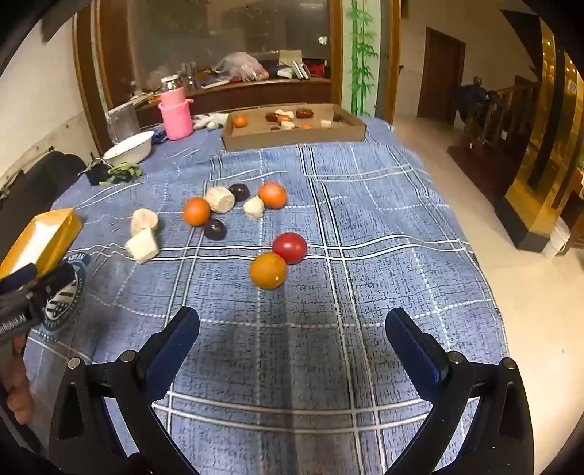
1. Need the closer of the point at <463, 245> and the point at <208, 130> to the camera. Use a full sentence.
Between the point at <463, 245> and the point at <208, 130>, the lens is nearest to the point at <463, 245>.
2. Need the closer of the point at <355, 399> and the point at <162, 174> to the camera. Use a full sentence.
Between the point at <355, 399> and the point at <162, 174>, the lens is nearest to the point at <355, 399>.
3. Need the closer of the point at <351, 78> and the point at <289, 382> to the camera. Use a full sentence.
Between the point at <351, 78> and the point at <289, 382>, the lens is nearest to the point at <289, 382>.
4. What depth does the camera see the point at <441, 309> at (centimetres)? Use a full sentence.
The image puts the point at <441, 309> at a depth of 15.2 cm.
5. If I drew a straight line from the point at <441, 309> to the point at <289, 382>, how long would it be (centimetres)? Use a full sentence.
The point at <441, 309> and the point at <289, 382> sit about 13.5 cm from each other.
